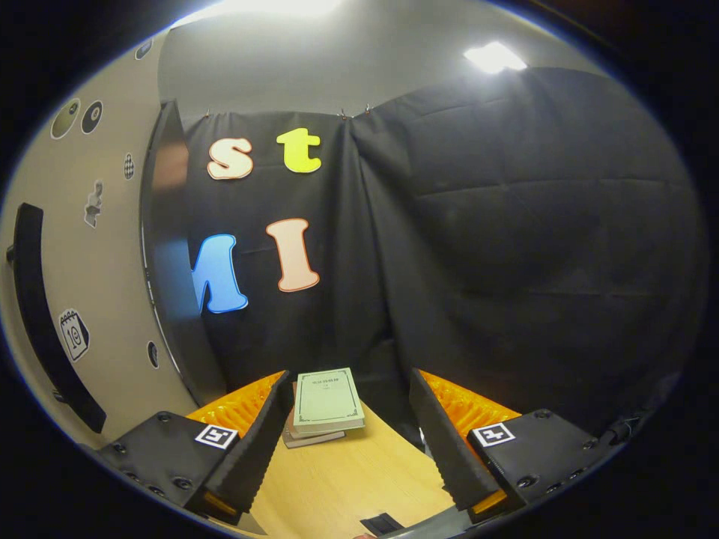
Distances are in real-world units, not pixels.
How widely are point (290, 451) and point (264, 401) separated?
0.58m

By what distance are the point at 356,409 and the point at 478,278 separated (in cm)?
53.5

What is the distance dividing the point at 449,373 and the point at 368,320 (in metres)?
0.36

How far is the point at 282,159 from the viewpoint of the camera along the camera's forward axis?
79.1 centimetres

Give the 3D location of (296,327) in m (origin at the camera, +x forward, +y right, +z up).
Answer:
(0.770, -0.212, -0.224)

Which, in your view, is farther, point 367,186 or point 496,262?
point 367,186

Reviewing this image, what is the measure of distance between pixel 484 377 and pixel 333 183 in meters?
0.97

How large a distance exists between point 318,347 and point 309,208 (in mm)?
578

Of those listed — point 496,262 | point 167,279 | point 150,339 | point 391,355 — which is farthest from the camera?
point 391,355

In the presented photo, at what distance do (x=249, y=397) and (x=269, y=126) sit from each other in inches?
41.69

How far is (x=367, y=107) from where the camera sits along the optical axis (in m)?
0.90

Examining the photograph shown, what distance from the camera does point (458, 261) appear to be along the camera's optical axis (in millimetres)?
694

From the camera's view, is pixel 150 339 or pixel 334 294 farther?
pixel 334 294

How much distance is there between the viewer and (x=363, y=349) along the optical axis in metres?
0.85

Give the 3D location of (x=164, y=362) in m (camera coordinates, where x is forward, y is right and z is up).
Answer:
(0.245, -0.295, -0.160)

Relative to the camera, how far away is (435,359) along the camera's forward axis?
74.7 centimetres

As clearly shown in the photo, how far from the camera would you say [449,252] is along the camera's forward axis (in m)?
0.71

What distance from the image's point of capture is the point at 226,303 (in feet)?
2.17

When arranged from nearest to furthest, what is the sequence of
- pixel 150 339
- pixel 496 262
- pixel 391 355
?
pixel 150 339 → pixel 496 262 → pixel 391 355

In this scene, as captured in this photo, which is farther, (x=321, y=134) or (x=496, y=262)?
(x=321, y=134)

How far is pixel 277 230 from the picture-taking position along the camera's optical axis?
2.505 ft

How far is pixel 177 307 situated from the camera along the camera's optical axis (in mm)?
348

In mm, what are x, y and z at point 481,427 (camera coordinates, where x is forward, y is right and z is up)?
(66, 49, -71)
